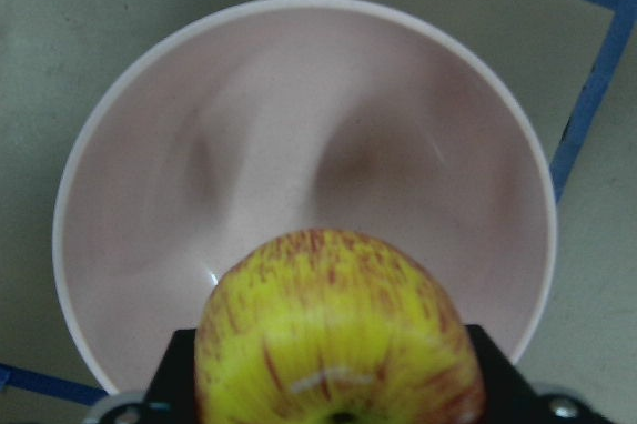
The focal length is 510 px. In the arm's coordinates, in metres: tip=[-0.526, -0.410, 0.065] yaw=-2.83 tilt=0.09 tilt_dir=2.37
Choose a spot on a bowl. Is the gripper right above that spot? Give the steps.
Bowl: pixel (287, 113)
Spot straight below the gripper: (306, 265)
Error right in the image ≈ -0.008 m
Error up in the image ≈ 0.068 m
Image right, in the arm's axes = (cos(yaw), sin(yaw)) = (cos(-2.83), sin(-2.83)) = (-0.952, -0.307)
Image up, in the arm's axes = (-sin(yaw), cos(yaw)) = (0.307, -0.952)
Move = error right × image right + error up × image up = -0.008 × (-0.952, -0.307) + 0.068 × (0.307, -0.952) = (0.028, -0.062) m
New position = tip + move = (-0.526, -0.410) + (0.028, -0.062) = (-0.498, -0.472) m
Length of the move = √(0.028² + (-0.062)²) = 0.068 m
Lined up (within 0.02 m)? 0.068 ≥ 0.02, so no
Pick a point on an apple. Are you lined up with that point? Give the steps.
Apple: pixel (327, 330)
Spot straight below the gripper: (306, 265)
Error right in the image ≈ -0.003 m
Error up in the image ≈ 0.025 m (measured in the arm's xy plane; from this camera angle, the point appears below the landing spot)
Image right, in the arm's axes = (cos(yaw), sin(yaw)) = (cos(-2.83), sin(-2.83)) = (-0.952, -0.307)
Image up, in the arm's axes = (-sin(yaw), cos(yaw)) = (0.307, -0.952)
Move = error right × image right + error up × image up = -0.003 × (-0.952, -0.307) + 0.025 × (0.307, -0.952) = (0.011, -0.023) m
New position = tip + move = (-0.526, -0.410) + (0.011, -0.023) = (-0.515, -0.433) m
Length of the move = √(0.011² + (-0.023)²) = 0.025 m
Lined up (within 0.02 m)? 0.025 ≥ 0.02, so no
